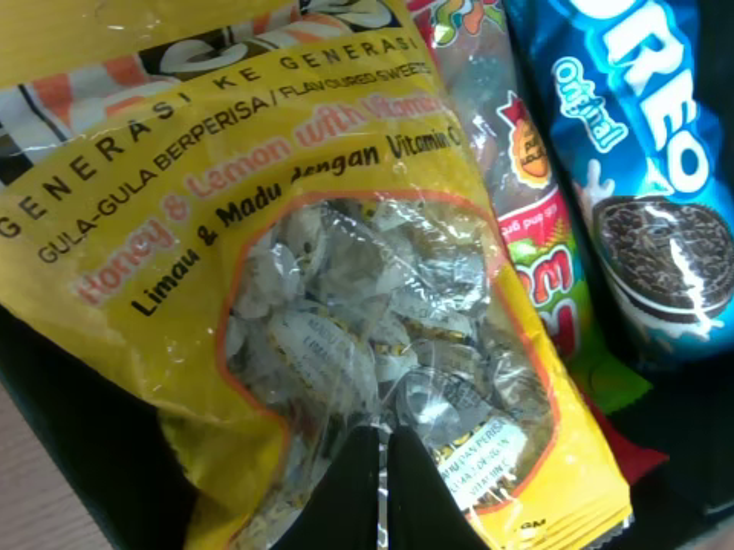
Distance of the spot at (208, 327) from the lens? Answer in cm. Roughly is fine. 9 centimetres
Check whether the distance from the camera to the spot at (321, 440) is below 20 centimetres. yes
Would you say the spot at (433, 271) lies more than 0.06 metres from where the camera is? yes
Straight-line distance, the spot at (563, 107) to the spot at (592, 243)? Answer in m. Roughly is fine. 0.05 metres
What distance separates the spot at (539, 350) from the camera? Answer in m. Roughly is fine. 0.11 metres
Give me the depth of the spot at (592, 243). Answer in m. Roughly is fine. 0.17 metres
